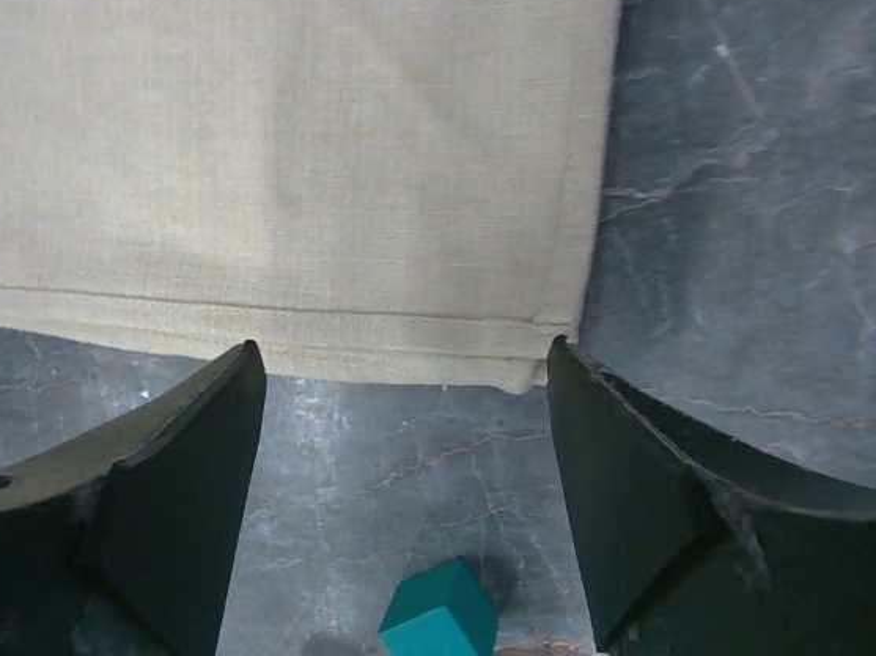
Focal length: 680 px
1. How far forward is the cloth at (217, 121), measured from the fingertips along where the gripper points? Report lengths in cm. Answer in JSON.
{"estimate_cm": 8.7}
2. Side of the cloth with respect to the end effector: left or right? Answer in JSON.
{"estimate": "left"}
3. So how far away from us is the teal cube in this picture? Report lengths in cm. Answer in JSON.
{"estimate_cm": 19.6}
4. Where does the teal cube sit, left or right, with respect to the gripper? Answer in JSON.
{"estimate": "right"}
